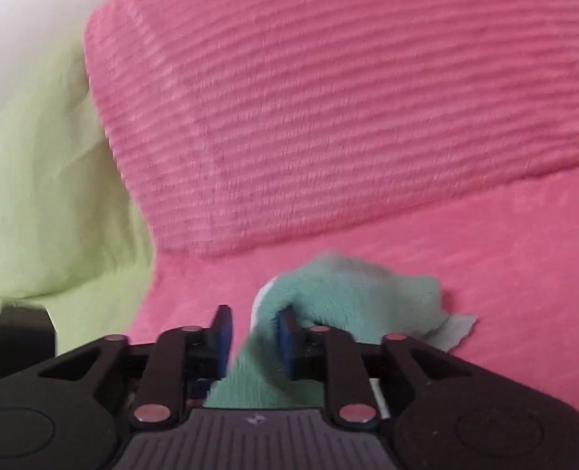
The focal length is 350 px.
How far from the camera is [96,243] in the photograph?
23.98 inches

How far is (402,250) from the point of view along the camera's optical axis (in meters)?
0.370

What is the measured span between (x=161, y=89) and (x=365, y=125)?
10.76 inches

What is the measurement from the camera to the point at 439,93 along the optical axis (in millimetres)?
361

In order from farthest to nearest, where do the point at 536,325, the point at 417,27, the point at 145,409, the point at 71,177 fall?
the point at 71,177 > the point at 417,27 > the point at 536,325 > the point at 145,409

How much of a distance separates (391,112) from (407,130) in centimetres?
2.8

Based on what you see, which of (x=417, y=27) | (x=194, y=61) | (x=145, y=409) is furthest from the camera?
(x=194, y=61)

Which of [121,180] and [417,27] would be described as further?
[121,180]

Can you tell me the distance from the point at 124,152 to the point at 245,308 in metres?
0.306

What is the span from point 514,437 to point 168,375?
70mm

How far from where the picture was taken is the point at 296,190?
0.446 m

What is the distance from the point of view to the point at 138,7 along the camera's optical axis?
397mm

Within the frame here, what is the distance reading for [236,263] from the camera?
1.591ft

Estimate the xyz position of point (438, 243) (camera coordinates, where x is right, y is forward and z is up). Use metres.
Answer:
(0.159, 0.355, -0.009)

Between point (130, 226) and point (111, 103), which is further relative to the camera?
point (130, 226)

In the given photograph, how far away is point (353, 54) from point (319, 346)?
367 millimetres

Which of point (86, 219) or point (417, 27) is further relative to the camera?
point (86, 219)

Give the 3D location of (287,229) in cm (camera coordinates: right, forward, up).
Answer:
(-0.2, 47.1, 0.8)

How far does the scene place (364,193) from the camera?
1.409ft

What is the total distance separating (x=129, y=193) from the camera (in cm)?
51.5

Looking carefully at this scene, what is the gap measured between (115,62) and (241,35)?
204mm

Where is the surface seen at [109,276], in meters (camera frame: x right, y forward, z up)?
(-0.354, 0.630, -0.084)

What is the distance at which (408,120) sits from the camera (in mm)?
382
